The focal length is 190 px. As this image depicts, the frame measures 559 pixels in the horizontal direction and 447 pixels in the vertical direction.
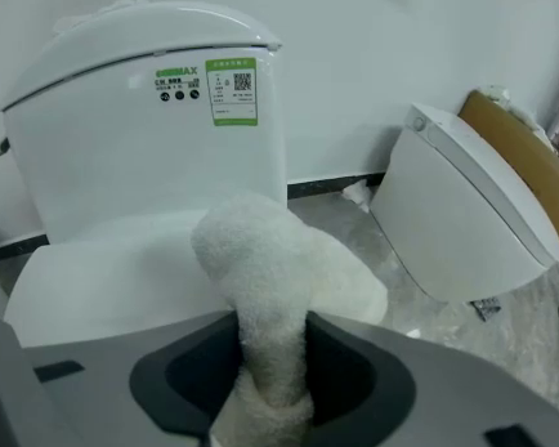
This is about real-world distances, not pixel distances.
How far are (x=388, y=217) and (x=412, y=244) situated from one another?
0.161 m

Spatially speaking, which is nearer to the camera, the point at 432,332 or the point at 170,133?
the point at 170,133

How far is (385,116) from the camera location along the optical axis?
26.07 inches

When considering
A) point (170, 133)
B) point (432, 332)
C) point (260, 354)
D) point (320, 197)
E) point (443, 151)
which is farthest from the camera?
point (320, 197)

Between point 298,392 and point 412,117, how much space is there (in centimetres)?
79.0

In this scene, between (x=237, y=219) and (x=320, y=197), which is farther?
(x=320, y=197)

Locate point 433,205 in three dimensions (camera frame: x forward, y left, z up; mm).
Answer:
(560, -520, 58)

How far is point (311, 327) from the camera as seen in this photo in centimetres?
8.9

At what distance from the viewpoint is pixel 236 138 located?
21.2 centimetres

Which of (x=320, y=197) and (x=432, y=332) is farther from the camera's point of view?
(x=320, y=197)

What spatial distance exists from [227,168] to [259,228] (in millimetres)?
161

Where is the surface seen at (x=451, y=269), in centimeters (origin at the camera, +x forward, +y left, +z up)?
(53.4, -58.7, -16.2)

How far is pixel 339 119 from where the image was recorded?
62.7 cm

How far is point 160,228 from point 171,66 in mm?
212

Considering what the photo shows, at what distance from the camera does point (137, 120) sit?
173mm

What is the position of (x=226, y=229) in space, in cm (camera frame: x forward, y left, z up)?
(10.6, 3.0, -0.4)

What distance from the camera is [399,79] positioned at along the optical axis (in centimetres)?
54.1

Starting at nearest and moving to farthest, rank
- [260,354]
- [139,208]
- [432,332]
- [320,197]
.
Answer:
[260,354] → [139,208] → [432,332] → [320,197]

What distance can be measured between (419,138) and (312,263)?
706 mm

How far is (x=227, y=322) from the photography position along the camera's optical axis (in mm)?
88

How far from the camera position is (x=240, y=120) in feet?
0.647

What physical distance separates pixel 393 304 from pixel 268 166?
0.692 m

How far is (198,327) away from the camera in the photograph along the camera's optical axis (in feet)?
0.256
